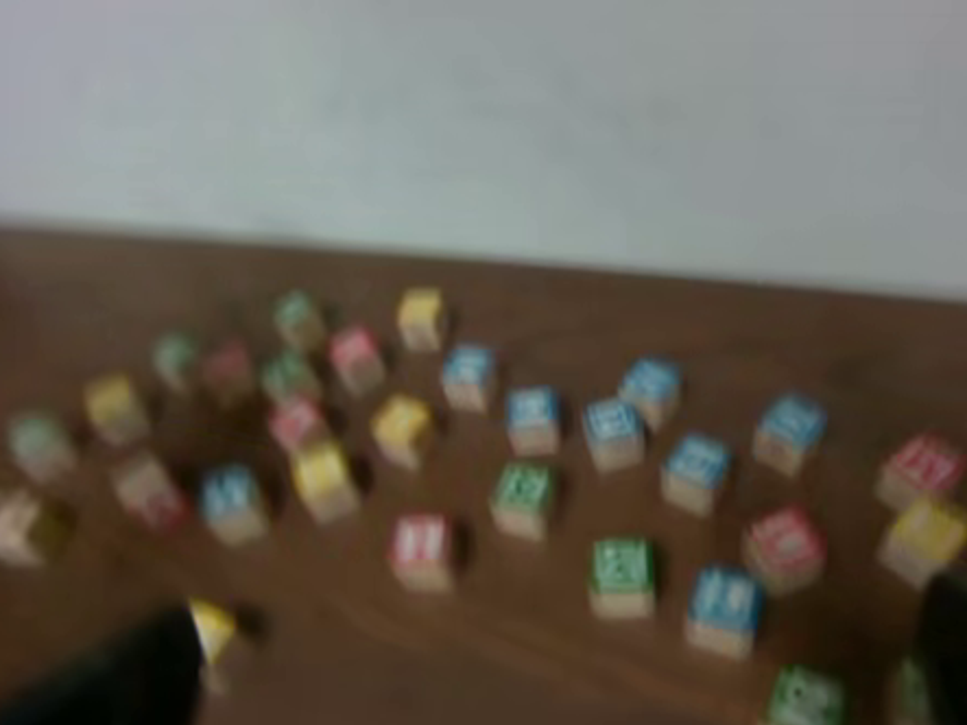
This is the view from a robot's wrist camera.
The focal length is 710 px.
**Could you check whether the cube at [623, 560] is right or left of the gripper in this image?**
right

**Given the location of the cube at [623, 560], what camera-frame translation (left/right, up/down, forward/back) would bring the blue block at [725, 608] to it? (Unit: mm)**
left 50 millimeters / up 18 millimeters / forward 28 millimeters

